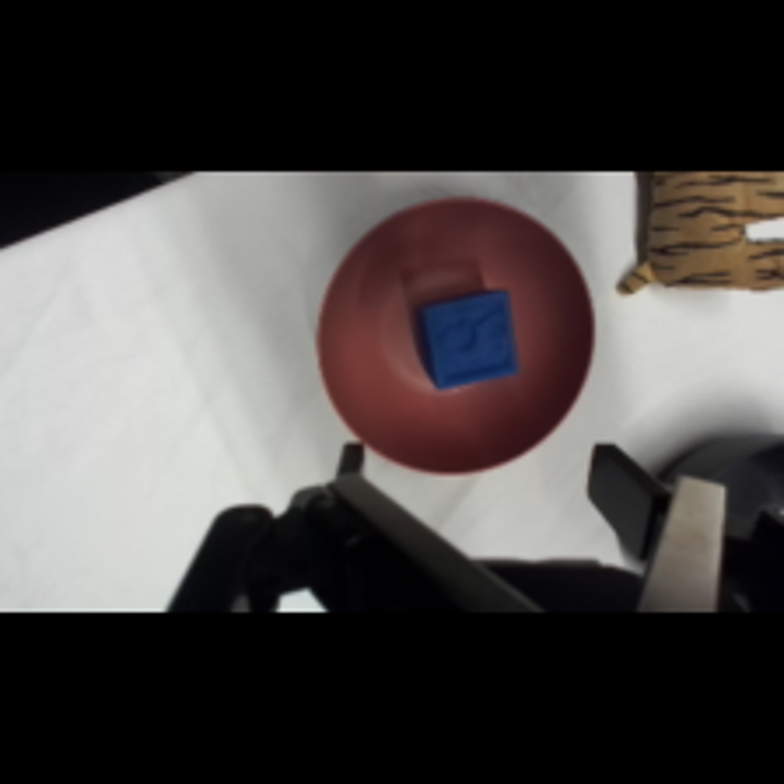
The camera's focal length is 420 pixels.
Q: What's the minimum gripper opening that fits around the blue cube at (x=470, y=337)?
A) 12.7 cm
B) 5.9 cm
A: B) 5.9 cm
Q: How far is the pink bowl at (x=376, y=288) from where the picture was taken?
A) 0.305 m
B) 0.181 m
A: A) 0.305 m
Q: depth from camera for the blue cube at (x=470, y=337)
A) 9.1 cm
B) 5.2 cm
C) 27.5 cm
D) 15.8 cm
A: C) 27.5 cm
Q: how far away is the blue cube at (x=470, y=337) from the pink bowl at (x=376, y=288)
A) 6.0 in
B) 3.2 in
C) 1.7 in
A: B) 3.2 in
